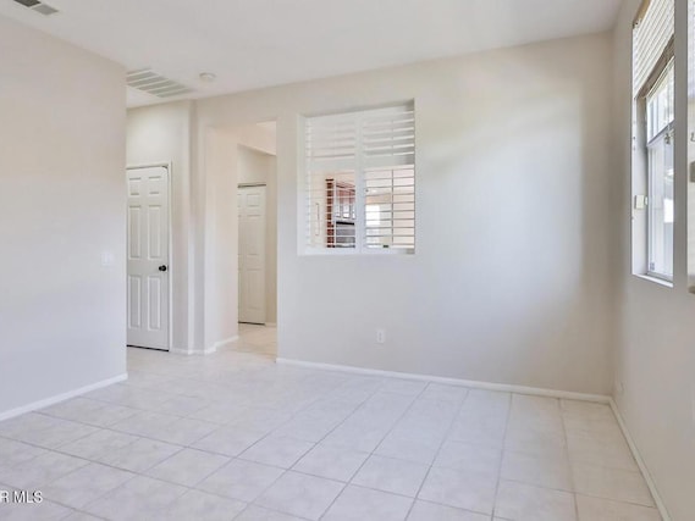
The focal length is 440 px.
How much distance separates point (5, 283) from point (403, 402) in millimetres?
2872

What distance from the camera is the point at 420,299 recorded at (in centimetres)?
377

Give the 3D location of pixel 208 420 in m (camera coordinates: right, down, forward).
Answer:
(-0.93, 1.06, 2.92)

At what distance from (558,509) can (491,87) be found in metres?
2.92

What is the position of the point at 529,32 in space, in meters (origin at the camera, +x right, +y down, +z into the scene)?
(1.32, -1.65, 3.20)

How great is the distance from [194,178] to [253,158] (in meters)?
1.86

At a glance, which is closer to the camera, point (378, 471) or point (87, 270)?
point (378, 471)

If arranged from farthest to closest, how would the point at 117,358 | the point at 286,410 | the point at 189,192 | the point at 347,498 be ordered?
the point at 189,192, the point at 117,358, the point at 286,410, the point at 347,498

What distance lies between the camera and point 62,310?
331cm

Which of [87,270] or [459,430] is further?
[87,270]

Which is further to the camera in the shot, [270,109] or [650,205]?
[270,109]

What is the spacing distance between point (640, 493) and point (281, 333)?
3.05 m

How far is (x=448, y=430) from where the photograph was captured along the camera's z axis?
9.13ft

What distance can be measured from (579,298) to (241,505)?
2.71 metres

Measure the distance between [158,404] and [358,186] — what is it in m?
2.44

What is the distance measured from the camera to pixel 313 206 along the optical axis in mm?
4341

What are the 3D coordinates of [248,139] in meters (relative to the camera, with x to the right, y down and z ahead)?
(-1.22, -1.49, 5.43)

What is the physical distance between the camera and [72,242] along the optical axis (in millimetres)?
3374

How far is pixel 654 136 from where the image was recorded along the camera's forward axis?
2.39m

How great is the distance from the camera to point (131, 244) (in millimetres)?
4948

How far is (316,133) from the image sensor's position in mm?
4256

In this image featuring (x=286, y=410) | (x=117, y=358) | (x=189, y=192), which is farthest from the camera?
(x=189, y=192)

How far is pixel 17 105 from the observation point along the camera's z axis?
3002 millimetres
